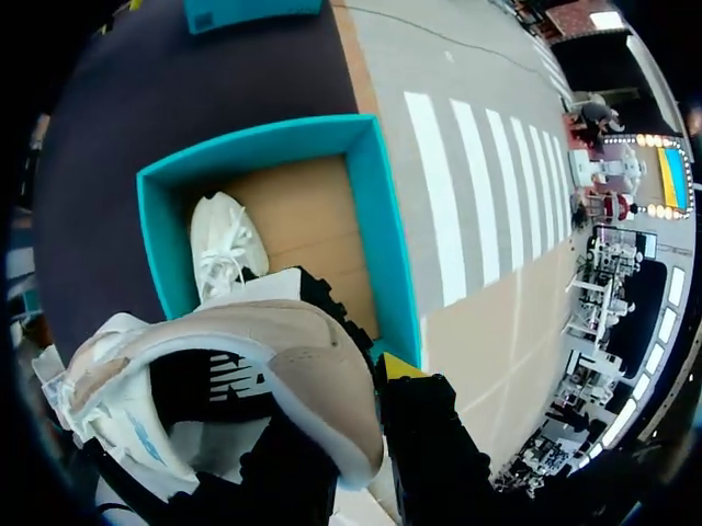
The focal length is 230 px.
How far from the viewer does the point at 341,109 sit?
35.0cm

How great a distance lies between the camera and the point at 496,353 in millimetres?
661

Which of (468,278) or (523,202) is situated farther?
(523,202)

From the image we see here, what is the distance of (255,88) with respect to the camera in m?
0.28

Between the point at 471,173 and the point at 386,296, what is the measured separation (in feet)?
1.21

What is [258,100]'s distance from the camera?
293mm

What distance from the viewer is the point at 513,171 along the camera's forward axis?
0.55 meters

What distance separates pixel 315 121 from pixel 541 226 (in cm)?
80.7

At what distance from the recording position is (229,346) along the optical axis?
67mm

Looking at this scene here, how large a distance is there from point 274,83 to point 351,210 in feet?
0.96

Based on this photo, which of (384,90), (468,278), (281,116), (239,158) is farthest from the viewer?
(468,278)

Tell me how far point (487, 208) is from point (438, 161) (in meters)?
0.19

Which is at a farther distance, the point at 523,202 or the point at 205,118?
the point at 523,202

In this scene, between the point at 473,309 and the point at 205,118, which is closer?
the point at 205,118

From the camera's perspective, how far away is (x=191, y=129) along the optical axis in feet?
0.84

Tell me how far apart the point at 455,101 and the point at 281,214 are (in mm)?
504

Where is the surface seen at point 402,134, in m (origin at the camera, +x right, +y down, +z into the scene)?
(0.071, -0.272, 0.404)

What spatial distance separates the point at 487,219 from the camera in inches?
20.57

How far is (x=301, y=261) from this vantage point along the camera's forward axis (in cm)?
36.7

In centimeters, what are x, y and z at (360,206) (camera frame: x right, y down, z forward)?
(-1.0, -10.2, 36.2)

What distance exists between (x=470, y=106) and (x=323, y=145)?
0.45 metres

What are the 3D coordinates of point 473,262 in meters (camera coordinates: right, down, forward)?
(0.261, -0.018, 0.522)

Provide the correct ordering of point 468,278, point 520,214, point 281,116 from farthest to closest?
1. point 520,214
2. point 468,278
3. point 281,116
